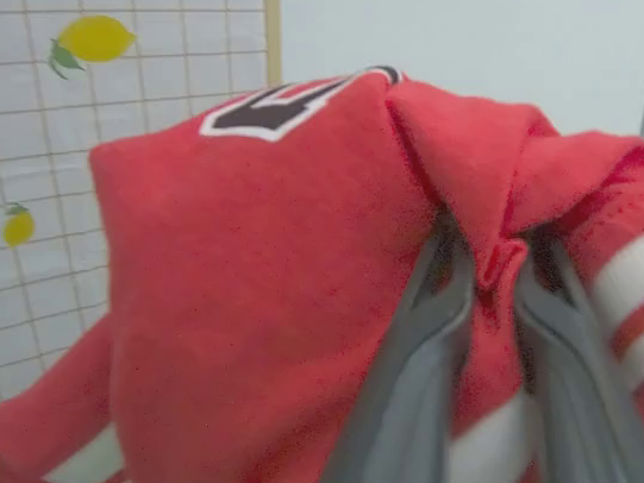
Depth to pixel <113, 80>, please. Give it in centimetres. A rough figure will do. Say it as you would aloud.
Answer:
sixty-four centimetres
distance from camera to pixel <87, 105> (centimetres)? A rough figure will do. Say it as you would aloud.
Answer:
sixty-four centimetres
Could you check if pixel <518, 66> is closer to the camera than 48 centimetres? True or false?
Answer:
false
depth from camera for pixel <591, 45>
Give it in centimetres. A rough figure will do. Say it as you would aloud.
Answer:
one hundred sixteen centimetres
